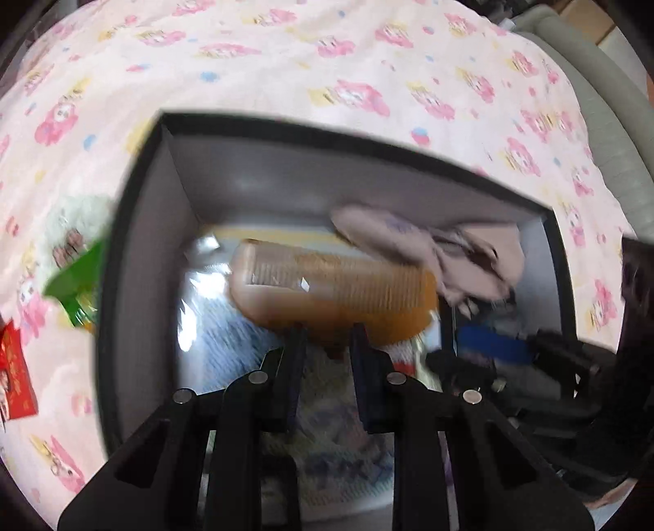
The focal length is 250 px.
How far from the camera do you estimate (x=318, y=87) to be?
0.779ft

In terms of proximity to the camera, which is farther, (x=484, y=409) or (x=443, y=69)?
(x=443, y=69)

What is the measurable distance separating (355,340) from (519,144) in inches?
19.85

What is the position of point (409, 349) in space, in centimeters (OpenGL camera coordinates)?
(5.8, -5.7, -16.0)

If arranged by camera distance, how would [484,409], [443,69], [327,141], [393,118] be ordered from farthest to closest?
[443,69] > [393,118] > [327,141] > [484,409]

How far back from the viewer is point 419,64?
334 mm

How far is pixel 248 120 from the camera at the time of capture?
9.7 centimetres

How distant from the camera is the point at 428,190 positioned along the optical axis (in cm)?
15.2

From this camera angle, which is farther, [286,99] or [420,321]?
[286,99]

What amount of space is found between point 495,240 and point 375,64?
33.6cm

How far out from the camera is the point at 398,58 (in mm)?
323

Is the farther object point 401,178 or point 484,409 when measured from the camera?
point 401,178

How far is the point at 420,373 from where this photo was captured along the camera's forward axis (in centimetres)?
15.3

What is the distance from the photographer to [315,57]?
0.267m

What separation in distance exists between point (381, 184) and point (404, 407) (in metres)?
0.125

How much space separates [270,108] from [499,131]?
0.415 meters

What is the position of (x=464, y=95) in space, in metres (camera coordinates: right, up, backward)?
(0.266, 0.331, -0.343)

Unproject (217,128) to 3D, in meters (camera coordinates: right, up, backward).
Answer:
(-0.052, 0.067, -0.099)

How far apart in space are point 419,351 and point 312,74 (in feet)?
1.055

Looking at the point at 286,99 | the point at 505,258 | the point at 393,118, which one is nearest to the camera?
the point at 505,258

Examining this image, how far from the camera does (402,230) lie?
0.177 metres

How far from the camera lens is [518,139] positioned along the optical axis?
33.5 cm

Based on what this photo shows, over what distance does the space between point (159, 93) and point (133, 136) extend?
5.5 cm
